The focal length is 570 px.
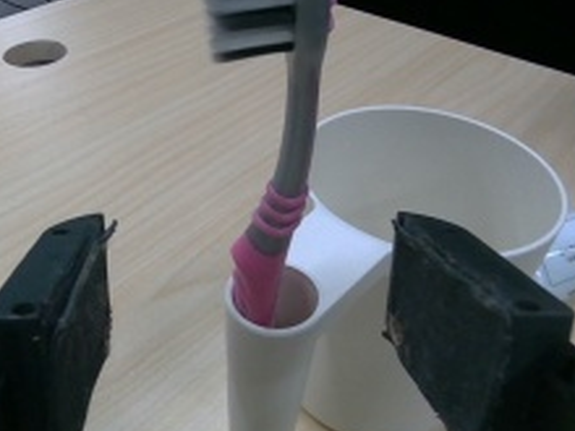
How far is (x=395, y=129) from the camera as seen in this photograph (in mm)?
202

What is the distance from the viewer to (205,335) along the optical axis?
23.8 centimetres

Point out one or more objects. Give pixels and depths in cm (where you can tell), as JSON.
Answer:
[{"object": "toothbrush", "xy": [294, 124]}, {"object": "holder tube", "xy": [267, 393], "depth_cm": 13.7}]

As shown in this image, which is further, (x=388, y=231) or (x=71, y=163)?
(x=71, y=163)

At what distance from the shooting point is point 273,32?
3.44 inches

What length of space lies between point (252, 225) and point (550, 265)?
191 mm

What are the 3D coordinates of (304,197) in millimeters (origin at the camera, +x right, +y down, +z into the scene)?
(3, -3, 105)

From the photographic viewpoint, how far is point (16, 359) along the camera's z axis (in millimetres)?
65

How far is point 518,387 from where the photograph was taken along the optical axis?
7.6 cm

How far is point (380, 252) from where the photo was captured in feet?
0.471

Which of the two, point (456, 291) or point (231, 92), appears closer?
point (456, 291)

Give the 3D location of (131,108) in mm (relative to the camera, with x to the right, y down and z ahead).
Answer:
(-106, -73, 374)

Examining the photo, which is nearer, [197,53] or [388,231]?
[388,231]

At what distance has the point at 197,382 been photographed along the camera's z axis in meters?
0.219

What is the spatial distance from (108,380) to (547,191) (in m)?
0.166

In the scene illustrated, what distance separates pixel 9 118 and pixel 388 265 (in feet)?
0.989

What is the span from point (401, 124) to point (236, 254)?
0.354ft

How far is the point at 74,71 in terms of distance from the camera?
40.7 cm
